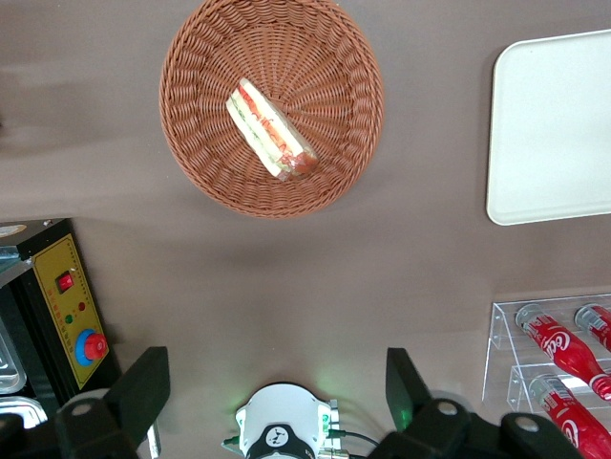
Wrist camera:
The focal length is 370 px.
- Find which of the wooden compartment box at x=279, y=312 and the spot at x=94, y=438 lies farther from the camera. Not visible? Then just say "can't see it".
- can't see it
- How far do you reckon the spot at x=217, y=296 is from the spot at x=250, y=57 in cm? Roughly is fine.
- ~39 centimetres
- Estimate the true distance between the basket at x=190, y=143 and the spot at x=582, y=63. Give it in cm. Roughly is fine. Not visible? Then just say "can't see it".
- ~56 centimetres
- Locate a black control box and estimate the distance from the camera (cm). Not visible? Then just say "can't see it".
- x=68, y=311, 57 centimetres
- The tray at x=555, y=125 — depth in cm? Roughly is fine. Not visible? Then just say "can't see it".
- ~54 centimetres
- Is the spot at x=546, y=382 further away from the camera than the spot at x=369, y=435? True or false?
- false
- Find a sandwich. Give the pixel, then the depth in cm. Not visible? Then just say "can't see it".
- x=269, y=131, 45 centimetres
